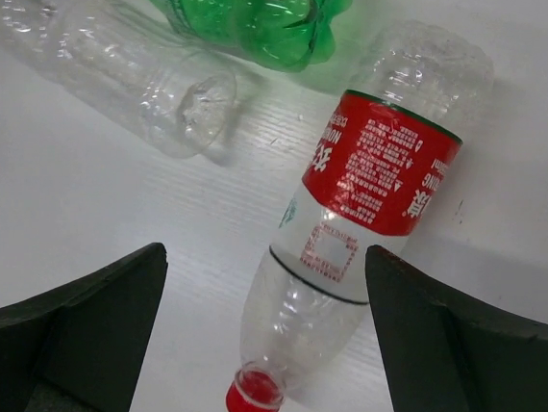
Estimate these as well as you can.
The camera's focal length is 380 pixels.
(1) Estimate the extra distance from the camera to the spot at pixel (129,184) compared with the spot at pixel (196,137). Give it in meters. Leave out the unit.
Solution: 0.040
(2) The spot at pixel (415,363) closer than 0.2 m to the lens?
Solution: yes
(3) The spot at pixel (237,202) — depth, in meters? Leave out the unit.
Solution: 0.249
(4) Judging from the image, how far is the spot at pixel (237,202) from the spot at pixel (547,326), in meters? Leave out the unit.
Solution: 0.195
(5) Which would the camera see as farther away: the spot at pixel (543,330) or the spot at pixel (234,258)?
Solution: spot at pixel (234,258)
(6) How far does the camera sit from the spot at pixel (547,326), in meters? Leave out the unit.
Solution: 0.072
